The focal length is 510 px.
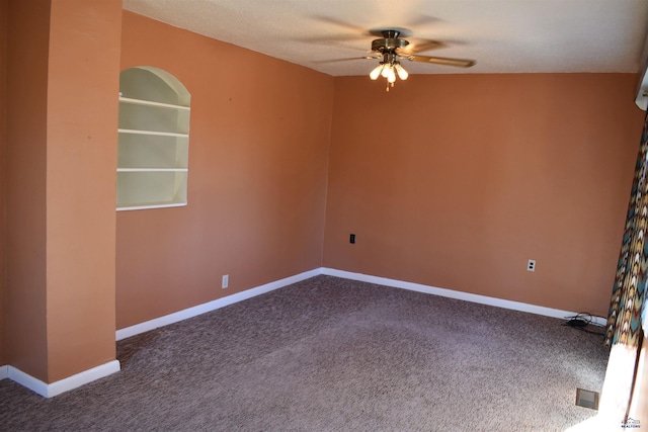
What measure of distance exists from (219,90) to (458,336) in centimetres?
284

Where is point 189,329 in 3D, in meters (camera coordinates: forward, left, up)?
(3.97, 1.05, -0.89)

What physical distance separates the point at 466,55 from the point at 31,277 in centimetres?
348

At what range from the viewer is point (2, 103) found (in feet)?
9.40

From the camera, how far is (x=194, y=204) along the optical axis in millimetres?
4172

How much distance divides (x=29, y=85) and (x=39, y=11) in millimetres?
387

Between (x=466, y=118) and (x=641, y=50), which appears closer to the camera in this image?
(x=641, y=50)

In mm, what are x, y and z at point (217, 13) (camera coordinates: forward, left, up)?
(3316, 696, 1320)

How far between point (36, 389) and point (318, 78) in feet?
12.9

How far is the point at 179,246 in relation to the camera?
408 cm

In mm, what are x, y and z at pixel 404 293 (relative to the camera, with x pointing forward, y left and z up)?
(5363, -849, -822)

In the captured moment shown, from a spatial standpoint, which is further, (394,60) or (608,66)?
(608,66)

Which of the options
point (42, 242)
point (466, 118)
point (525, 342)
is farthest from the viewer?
point (466, 118)

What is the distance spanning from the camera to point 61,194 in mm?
2770

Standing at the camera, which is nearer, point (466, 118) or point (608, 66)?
point (608, 66)

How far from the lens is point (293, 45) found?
4.17m

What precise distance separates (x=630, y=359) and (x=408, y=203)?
2.92m

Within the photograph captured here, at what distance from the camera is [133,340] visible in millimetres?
3668

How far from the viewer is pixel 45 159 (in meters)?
2.69

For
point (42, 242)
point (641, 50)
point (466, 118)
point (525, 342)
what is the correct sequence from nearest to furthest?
point (42, 242)
point (641, 50)
point (525, 342)
point (466, 118)

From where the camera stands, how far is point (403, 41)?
11.9 ft

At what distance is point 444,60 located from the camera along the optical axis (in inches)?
134

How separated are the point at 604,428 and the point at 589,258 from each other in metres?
2.21
